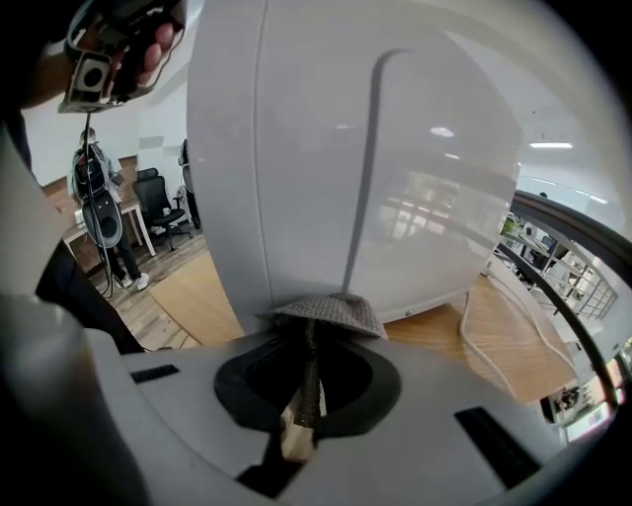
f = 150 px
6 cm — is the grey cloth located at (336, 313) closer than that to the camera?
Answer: Nope
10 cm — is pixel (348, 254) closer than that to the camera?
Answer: Yep
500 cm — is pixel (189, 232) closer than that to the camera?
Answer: Yep
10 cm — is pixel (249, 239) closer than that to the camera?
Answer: Yep
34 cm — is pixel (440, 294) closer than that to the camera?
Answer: Yep
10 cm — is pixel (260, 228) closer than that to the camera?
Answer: Yep
